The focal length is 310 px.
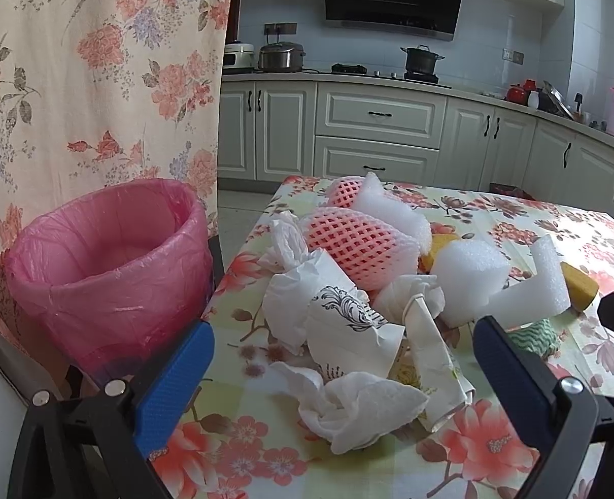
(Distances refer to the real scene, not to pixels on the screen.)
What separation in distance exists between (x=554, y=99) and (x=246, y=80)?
177.5 centimetres

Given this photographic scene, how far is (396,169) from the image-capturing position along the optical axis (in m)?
1.742

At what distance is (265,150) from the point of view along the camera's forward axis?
187.7 centimetres

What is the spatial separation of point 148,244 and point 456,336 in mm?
414

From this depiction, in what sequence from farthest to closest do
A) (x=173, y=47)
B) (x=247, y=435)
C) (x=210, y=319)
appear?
1. (x=173, y=47)
2. (x=210, y=319)
3. (x=247, y=435)

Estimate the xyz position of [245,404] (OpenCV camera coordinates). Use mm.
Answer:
(-48, 116, 213)

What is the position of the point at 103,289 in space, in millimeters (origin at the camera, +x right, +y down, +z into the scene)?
(-159, 32, 205)

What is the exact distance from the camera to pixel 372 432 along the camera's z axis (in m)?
0.160

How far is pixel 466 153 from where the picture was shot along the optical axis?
1582mm

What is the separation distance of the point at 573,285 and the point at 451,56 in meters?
2.124

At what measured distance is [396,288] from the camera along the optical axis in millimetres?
258

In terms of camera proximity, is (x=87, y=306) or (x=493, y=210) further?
(x=493, y=210)

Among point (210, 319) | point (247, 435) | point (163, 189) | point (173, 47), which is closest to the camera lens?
point (247, 435)

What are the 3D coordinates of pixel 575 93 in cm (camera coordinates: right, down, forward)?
(161.8, -95.0, 120.1)

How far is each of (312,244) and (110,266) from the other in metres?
0.322

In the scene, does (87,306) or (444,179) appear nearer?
(87,306)

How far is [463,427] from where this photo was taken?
18.4cm

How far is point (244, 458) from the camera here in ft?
0.576

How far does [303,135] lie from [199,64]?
4.123 feet

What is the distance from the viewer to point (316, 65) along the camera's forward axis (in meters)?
1.982

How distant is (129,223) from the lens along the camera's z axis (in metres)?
0.400

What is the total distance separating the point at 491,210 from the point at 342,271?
15.06 inches

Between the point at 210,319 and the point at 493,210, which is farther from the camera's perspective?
the point at 493,210
